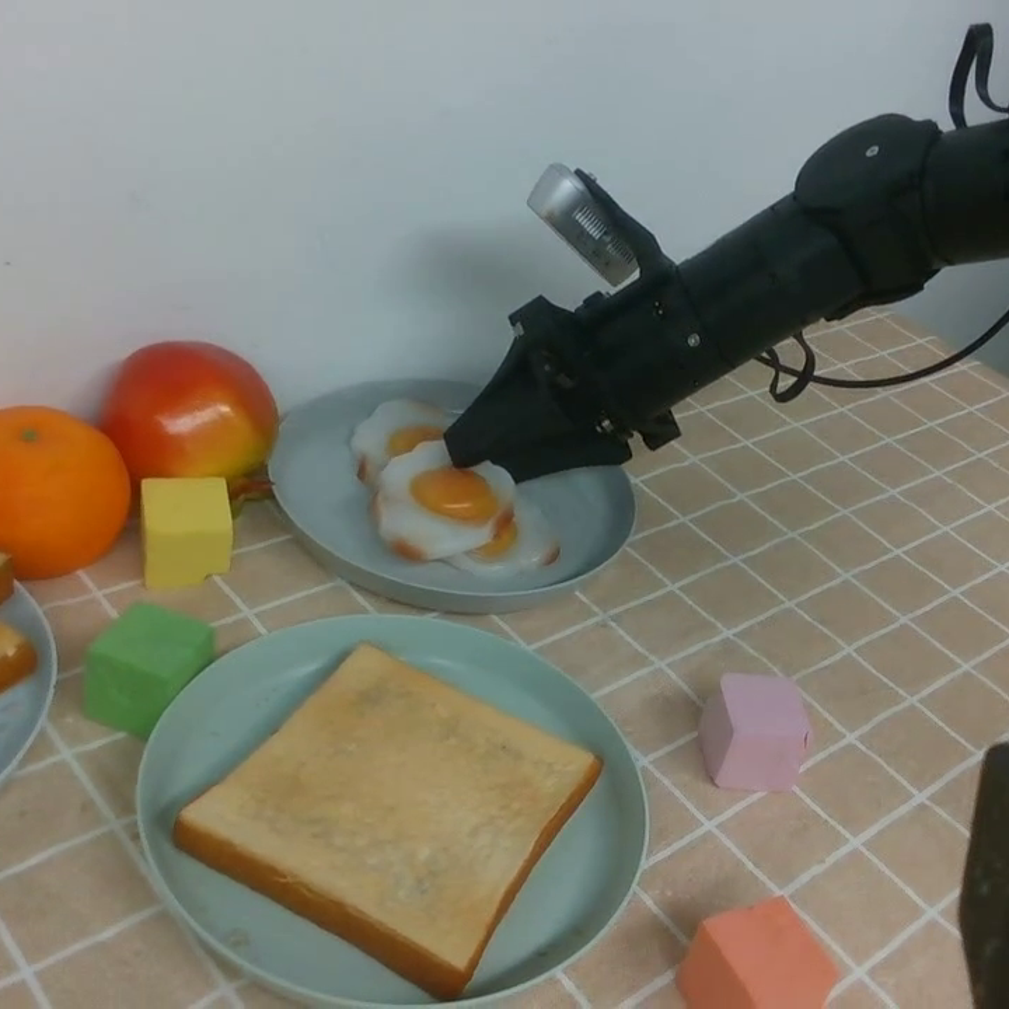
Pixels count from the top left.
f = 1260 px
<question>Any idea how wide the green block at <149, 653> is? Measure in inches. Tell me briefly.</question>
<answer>Approximately 2.0 inches.</answer>
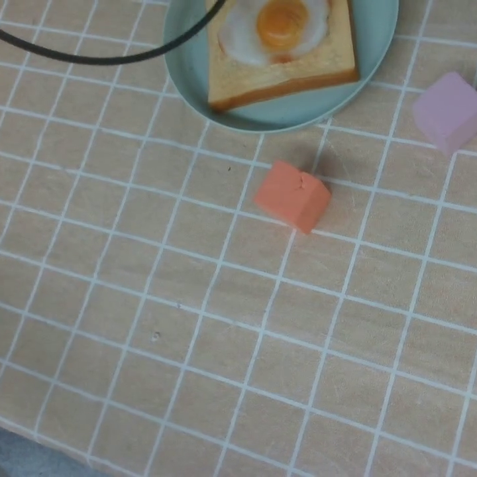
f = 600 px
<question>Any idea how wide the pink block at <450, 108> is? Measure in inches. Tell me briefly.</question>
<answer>Approximately 1.7 inches.</answer>
